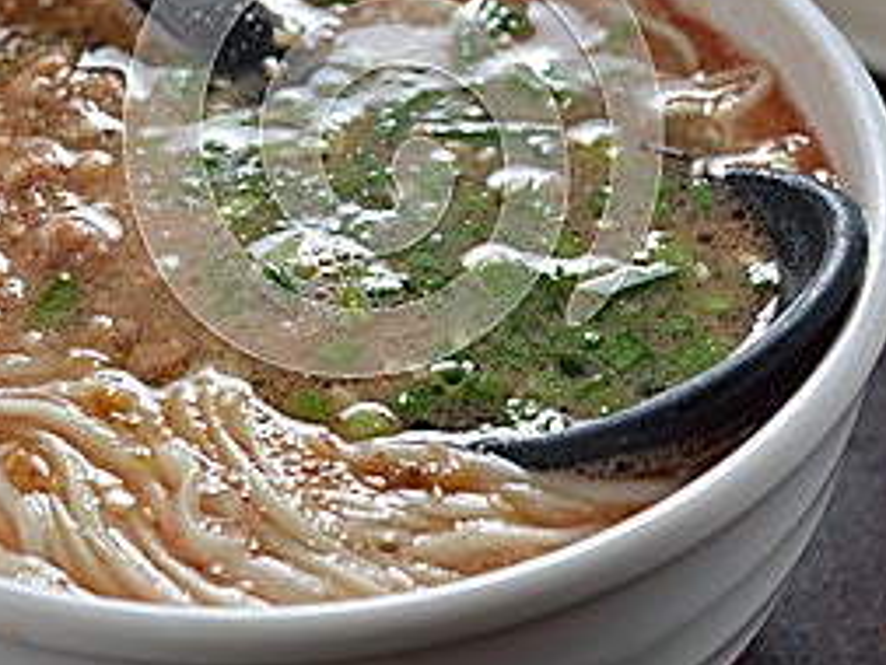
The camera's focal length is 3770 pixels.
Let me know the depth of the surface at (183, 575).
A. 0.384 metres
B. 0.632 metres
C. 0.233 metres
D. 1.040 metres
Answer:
B. 0.632 metres
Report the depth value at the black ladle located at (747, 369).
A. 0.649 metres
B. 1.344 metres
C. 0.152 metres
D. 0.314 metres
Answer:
A. 0.649 metres
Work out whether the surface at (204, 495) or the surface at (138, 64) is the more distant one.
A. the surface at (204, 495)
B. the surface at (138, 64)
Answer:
B. the surface at (138, 64)
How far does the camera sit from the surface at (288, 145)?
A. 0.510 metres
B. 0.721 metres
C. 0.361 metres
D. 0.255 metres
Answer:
B. 0.721 metres
